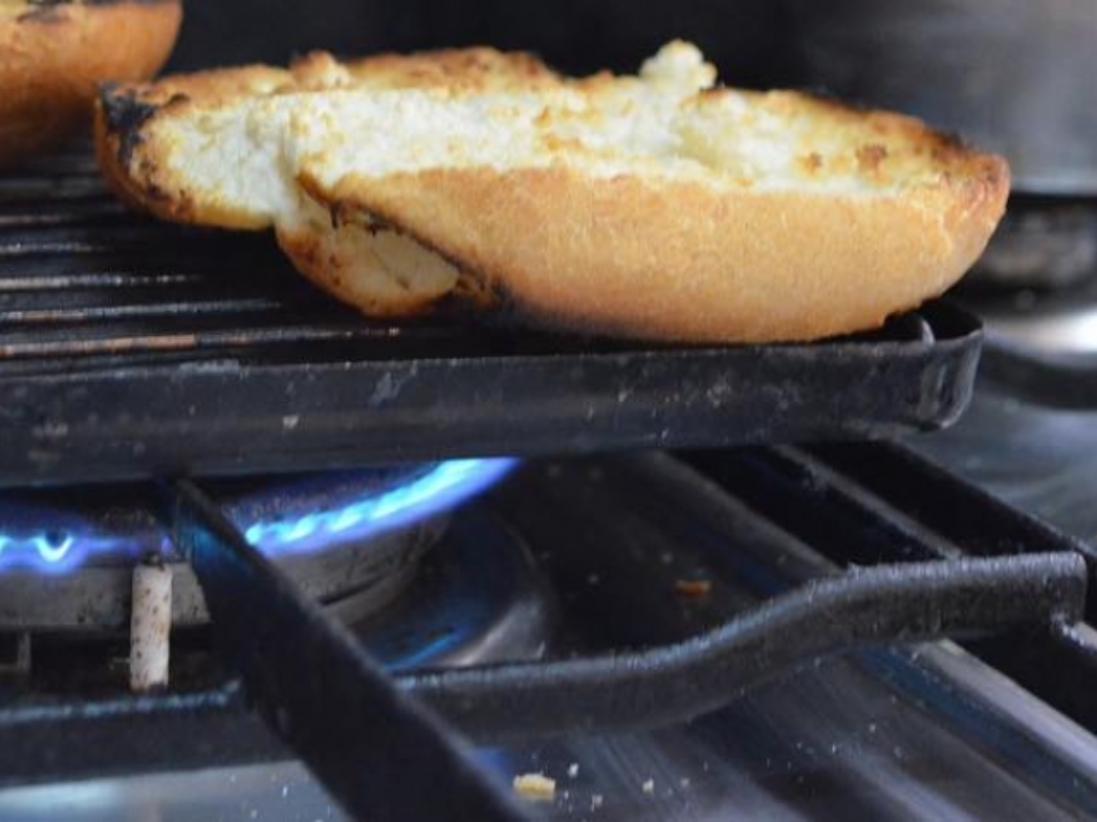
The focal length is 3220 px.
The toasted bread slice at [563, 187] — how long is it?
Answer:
11.0 cm
